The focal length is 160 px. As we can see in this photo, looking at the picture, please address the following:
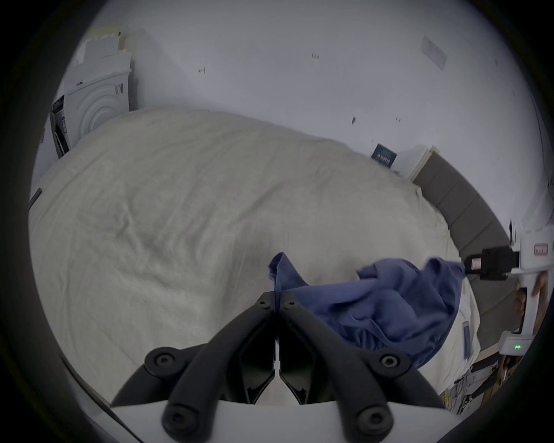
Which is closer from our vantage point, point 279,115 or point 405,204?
point 405,204

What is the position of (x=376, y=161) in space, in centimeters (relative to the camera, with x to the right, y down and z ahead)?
(63.0, -38.3, 87.3)

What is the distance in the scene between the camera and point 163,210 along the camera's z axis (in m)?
0.263

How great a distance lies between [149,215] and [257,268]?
0.226m

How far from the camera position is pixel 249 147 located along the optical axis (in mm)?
505

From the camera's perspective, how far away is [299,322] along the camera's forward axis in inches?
2.76

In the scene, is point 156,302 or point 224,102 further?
point 224,102

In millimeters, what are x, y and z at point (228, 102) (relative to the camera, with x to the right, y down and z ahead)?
(-301, -731, 799)

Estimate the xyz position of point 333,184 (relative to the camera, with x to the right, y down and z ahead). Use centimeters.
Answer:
(17.3, -11.8, 48.0)

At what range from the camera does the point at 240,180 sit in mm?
372

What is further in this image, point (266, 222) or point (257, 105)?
point (257, 105)

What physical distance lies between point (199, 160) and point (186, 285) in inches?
12.93

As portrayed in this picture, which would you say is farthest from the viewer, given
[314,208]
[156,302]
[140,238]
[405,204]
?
[405,204]

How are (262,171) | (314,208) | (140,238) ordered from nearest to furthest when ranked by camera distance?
(140,238) → (314,208) → (262,171)

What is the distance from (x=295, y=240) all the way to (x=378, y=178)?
617 millimetres

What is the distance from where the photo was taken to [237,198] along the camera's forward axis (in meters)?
0.333

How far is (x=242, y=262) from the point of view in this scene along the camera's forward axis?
9.78 inches

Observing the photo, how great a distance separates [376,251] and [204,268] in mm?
366

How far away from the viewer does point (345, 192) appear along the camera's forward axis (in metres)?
0.468

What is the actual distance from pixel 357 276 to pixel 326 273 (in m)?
0.072

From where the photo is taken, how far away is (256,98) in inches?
30.46

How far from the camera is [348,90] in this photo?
665 millimetres

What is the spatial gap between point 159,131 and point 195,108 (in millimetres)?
533
